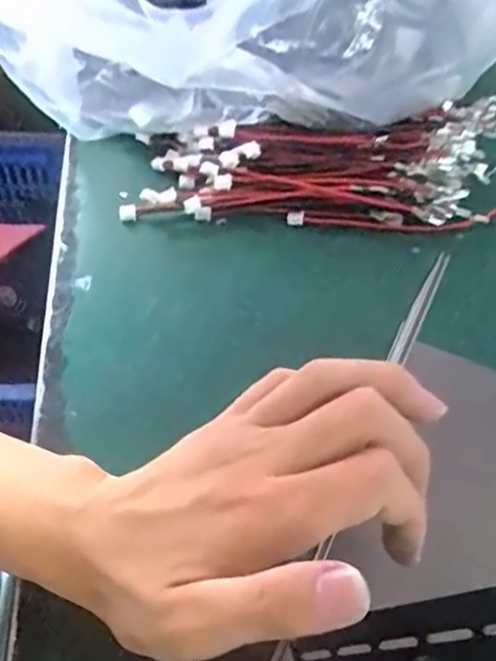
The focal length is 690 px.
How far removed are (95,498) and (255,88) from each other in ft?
0.679

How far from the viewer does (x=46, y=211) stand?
105.5 cm

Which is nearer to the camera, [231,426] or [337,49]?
[231,426]

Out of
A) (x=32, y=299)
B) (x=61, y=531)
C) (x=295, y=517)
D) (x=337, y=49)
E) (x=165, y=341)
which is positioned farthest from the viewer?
(x=32, y=299)

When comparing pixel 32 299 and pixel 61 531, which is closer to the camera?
pixel 61 531

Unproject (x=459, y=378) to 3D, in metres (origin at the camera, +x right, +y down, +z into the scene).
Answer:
(0.103, 0.026, 0.358)

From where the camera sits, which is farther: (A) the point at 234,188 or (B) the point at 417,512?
(A) the point at 234,188

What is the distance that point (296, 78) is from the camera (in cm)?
33.4

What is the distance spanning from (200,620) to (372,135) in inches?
10.46

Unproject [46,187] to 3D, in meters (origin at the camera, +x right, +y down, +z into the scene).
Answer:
(-0.303, -0.208, 1.048)

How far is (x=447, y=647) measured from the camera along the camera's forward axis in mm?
193

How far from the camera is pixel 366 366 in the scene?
25.6 centimetres

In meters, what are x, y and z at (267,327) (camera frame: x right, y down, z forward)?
(0.009, 0.000, 0.355)

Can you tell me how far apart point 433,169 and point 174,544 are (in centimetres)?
24.4

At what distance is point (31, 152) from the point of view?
41.54 inches

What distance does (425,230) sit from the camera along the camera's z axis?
385 mm

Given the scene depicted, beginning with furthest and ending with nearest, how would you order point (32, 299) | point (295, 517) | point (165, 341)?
1. point (32, 299)
2. point (165, 341)
3. point (295, 517)

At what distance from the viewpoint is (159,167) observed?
0.398 m

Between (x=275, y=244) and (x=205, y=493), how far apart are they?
179 millimetres

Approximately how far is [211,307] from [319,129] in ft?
0.343

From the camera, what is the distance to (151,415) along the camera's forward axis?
31.5 cm

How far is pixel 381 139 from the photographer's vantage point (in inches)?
15.00

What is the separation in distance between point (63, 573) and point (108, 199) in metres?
0.216
